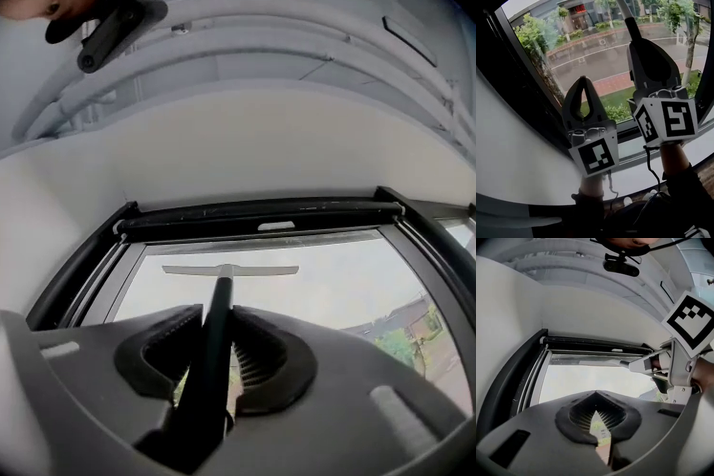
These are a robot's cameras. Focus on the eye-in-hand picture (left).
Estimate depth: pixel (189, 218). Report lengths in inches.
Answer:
Roughly 11.9 inches.
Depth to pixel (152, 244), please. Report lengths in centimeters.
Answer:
Roughly 39.8 centimeters.
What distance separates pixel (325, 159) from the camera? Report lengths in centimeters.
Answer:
Roughly 34.8 centimeters.
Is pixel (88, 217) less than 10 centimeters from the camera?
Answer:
No.
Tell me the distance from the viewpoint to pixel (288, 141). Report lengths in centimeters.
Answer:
Roughly 32.2 centimeters.
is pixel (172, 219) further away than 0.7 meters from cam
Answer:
No.
